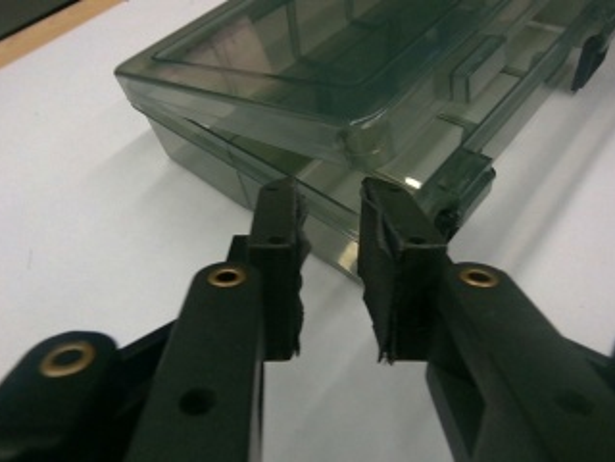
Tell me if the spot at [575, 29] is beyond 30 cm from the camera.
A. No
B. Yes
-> A. No
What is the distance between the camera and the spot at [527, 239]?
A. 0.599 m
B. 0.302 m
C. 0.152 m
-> C. 0.152 m
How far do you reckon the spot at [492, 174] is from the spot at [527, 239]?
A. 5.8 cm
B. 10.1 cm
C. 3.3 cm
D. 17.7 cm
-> C. 3.3 cm
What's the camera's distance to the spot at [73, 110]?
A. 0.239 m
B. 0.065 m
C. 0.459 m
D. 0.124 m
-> A. 0.239 m
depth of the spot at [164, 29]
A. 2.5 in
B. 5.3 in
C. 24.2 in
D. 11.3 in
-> D. 11.3 in
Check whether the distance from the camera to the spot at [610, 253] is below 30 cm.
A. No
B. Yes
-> B. Yes
